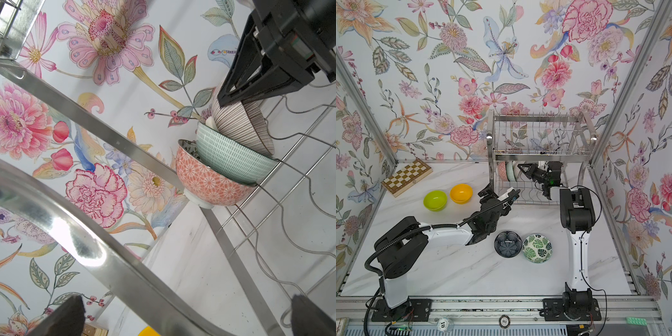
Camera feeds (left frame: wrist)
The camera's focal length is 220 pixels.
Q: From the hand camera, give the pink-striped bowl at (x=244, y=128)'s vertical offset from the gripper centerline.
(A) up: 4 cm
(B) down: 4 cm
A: A
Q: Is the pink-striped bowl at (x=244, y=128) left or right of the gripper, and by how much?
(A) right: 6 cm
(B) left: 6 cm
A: A
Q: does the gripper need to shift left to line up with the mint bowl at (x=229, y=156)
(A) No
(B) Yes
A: A
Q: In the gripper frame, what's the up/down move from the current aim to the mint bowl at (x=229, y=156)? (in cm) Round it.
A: Up: 1 cm.
